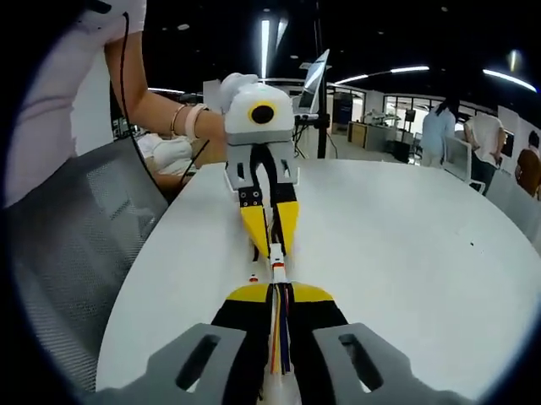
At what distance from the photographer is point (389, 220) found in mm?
278

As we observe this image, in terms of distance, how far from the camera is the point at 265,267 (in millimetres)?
201

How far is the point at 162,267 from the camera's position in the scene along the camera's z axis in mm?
187

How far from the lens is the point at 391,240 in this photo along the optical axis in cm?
23.1

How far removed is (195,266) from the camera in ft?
0.645

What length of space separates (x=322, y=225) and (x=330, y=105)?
5.768 m

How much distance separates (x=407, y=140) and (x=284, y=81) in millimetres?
4092

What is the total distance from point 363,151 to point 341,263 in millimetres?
4386

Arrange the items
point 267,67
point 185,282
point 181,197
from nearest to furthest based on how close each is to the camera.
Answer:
point 185,282, point 181,197, point 267,67

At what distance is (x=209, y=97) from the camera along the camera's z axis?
4.591 meters

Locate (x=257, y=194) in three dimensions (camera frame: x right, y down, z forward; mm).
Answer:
(-18, -10, 175)

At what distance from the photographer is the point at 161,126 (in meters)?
0.261

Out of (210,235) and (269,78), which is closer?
(210,235)

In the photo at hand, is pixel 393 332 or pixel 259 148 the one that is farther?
pixel 259 148

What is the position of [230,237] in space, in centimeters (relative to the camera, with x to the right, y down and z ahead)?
(-6.5, 4.7, 24.6)

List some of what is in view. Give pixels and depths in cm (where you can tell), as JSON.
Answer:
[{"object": "bracelet", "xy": [191, 121]}, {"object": "mesh chair", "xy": [76, 261]}, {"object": "table", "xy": [406, 253], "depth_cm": 20.4}]

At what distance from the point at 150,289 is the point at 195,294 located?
6.3 cm

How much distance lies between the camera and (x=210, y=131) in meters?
0.239
